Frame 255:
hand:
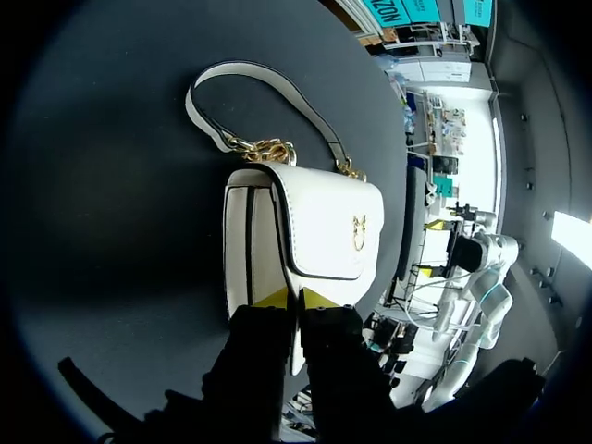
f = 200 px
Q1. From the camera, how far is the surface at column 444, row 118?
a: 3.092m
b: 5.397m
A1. a

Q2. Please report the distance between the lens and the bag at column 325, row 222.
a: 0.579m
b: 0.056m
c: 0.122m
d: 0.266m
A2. c

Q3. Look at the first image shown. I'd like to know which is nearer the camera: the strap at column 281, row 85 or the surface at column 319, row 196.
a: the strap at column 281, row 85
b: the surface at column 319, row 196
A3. b

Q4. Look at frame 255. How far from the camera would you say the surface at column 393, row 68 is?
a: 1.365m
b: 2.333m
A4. b

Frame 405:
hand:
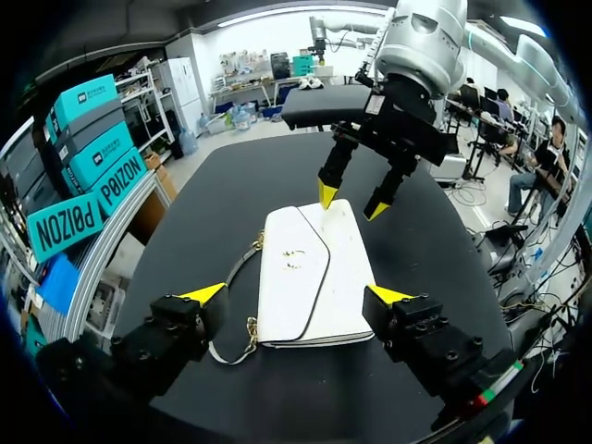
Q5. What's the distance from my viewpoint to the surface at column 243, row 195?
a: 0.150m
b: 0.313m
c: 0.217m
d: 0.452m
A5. d

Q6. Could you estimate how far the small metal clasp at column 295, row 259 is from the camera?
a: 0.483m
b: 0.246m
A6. b

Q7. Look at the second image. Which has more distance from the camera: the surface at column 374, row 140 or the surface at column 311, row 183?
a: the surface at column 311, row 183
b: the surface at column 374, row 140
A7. a

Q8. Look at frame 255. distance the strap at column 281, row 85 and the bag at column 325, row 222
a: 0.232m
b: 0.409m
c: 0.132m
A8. c

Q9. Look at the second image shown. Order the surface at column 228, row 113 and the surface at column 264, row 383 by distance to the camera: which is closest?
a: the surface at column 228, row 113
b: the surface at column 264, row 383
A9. b

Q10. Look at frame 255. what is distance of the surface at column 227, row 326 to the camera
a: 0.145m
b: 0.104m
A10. a

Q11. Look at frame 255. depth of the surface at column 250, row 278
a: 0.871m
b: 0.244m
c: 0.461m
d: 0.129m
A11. d

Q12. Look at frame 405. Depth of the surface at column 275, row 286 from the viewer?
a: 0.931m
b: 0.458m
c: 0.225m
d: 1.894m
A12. c

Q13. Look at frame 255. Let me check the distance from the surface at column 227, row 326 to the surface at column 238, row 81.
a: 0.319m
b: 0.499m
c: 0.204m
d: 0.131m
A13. c

